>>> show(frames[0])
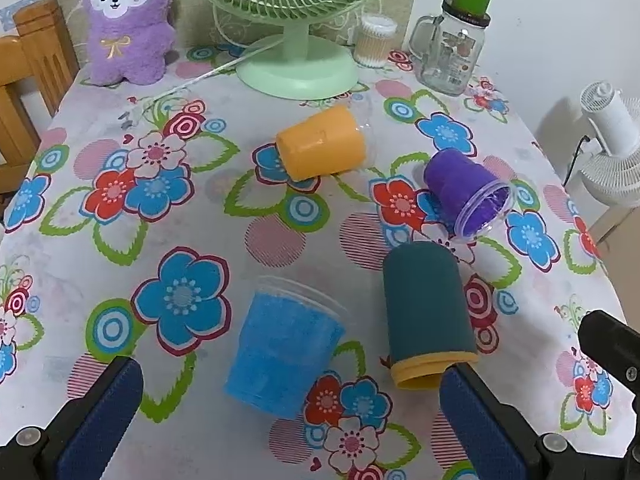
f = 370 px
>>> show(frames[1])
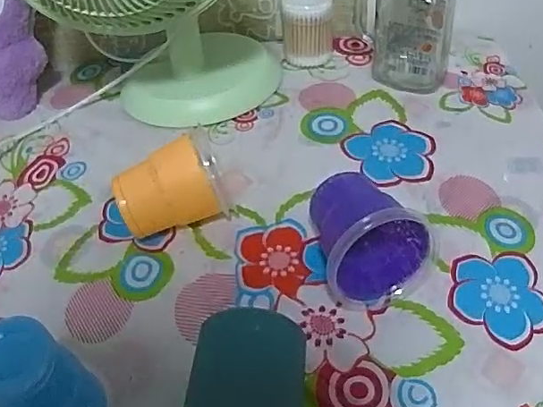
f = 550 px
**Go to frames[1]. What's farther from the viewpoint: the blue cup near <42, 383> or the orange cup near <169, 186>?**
the orange cup

